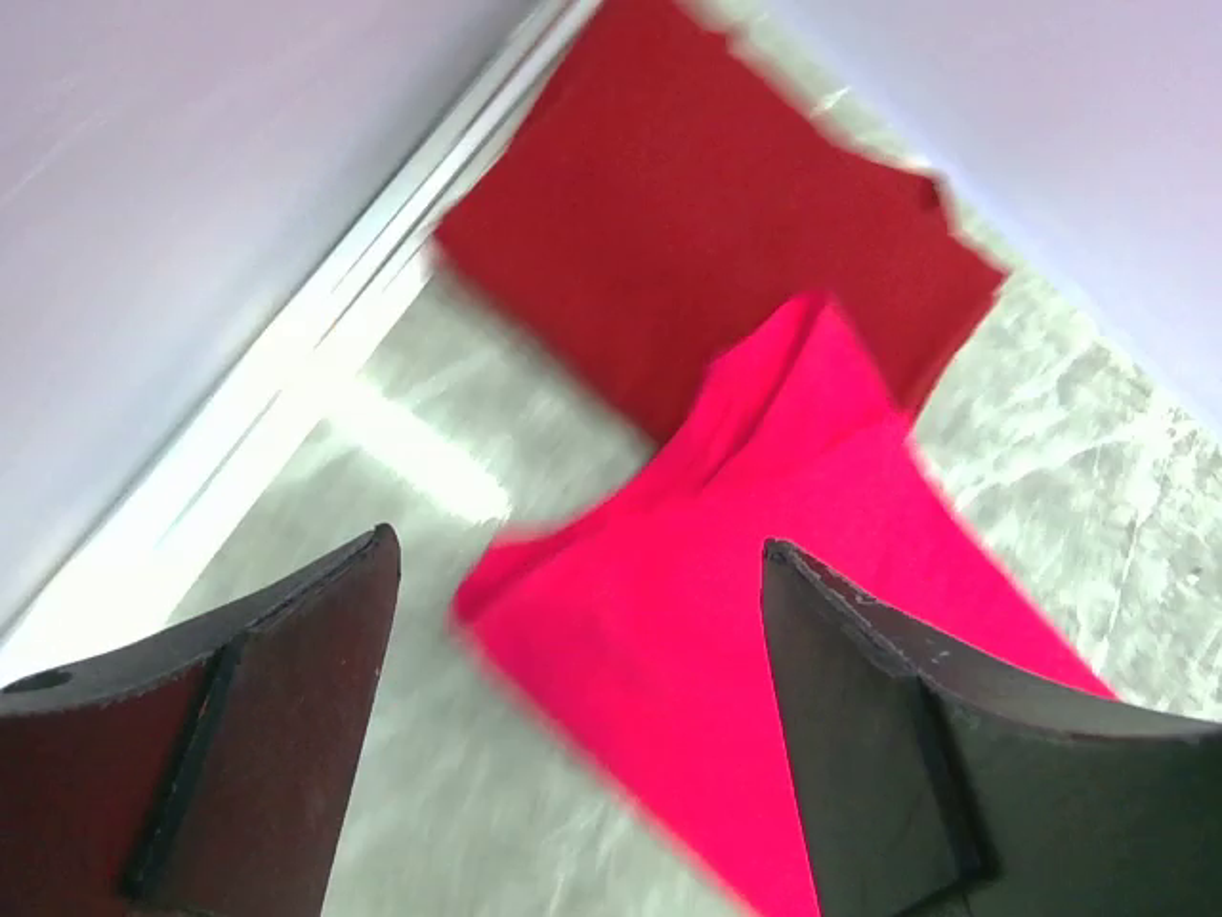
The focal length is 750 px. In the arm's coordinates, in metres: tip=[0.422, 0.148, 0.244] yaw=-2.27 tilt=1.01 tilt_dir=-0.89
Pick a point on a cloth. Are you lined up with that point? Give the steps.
Cloth: at (663, 201)
Spot straight below the gripper: (464, 544)
Gap right in the image ≈ 0.094 m
Gap up in the image ≈ 0.177 m
Image right, in the arm's axes = (cos(yaw), sin(yaw)) = (cos(-2.27), sin(-2.27)) = (-0.644, -0.765)
Image up, in the arm's axes = (-sin(yaw), cos(yaw)) = (0.765, -0.644)
Move = gap right * image right + gap up * image up = 0.094 * (-0.644, -0.765) + 0.177 * (0.765, -0.644) = (0.075, -0.186) m
Target = tip + move = (0.422, 0.148) + (0.075, -0.186) = (0.497, -0.038) m
Distance to move = sqrt(0.075^2 + (-0.186)^2) = 0.201 m
Lined up (within 0.02 m)? 0.201 >= 0.02, so no
